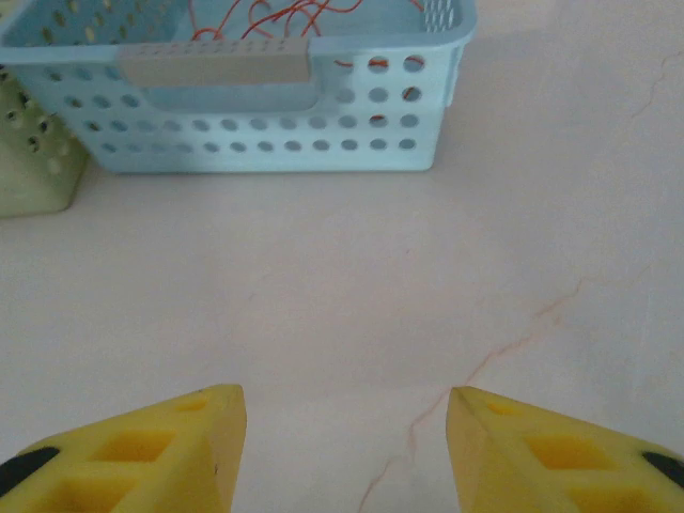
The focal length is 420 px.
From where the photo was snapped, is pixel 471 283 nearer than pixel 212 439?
No

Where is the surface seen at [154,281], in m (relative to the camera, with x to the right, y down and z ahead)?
(-0.091, 0.012, 0.206)

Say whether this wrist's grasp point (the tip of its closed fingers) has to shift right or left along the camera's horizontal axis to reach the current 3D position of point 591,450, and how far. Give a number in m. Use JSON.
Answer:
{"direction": "right", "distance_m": 0.039}

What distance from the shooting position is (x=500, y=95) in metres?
0.260

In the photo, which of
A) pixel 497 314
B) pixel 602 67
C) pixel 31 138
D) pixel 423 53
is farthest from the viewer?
pixel 602 67

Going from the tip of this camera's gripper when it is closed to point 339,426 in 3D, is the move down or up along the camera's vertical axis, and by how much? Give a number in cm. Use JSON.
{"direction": "down", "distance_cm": 3.2}

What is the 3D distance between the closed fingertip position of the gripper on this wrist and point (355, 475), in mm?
74

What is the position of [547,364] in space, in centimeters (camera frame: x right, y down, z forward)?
(8.3, 4.4, 16.8)

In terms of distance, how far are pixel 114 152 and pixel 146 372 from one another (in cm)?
12.4

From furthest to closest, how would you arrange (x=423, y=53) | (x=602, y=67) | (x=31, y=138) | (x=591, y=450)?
(x=602, y=67) > (x=31, y=138) > (x=423, y=53) > (x=591, y=450)

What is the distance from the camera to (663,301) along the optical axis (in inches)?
7.01

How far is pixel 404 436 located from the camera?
158mm

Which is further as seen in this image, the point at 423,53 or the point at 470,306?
the point at 470,306

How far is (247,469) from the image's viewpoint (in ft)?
0.513

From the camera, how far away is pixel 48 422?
0.172m

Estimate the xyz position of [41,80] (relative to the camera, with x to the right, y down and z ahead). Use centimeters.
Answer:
(-13.3, -7.8, 18.6)

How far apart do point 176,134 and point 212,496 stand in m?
0.182

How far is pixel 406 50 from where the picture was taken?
0.159 metres

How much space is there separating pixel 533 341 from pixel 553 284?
1.19 inches

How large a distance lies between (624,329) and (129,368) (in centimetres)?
21.1

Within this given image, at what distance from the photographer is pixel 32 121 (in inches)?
8.14

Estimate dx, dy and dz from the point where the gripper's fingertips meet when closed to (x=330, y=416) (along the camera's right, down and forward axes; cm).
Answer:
(-0.5, 2.9, 7.0)

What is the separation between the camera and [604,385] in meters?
0.162

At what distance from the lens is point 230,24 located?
330mm

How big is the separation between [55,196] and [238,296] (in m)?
0.124

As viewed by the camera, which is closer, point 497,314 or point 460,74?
point 497,314

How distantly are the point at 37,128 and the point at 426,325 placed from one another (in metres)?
0.215
